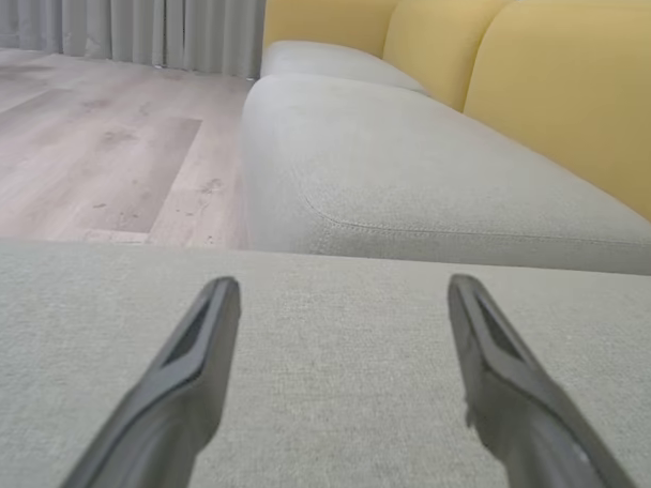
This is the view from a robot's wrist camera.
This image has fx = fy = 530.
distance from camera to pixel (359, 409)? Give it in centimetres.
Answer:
25.0 cm
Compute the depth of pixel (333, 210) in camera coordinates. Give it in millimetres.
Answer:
626 mm
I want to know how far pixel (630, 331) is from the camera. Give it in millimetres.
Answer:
356 mm
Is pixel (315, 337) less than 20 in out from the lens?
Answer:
Yes
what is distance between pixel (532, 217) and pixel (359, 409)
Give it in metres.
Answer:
0.501 m
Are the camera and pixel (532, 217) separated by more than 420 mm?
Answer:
Yes
